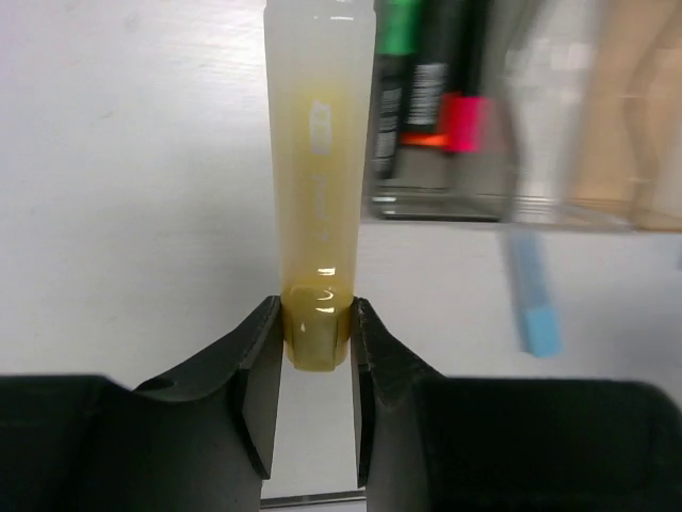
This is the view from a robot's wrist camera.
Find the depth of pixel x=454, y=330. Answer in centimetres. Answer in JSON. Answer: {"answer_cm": 32.6}
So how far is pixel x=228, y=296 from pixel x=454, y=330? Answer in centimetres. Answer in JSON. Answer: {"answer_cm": 17.4}
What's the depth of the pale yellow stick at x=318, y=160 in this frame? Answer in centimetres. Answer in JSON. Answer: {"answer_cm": 10.6}
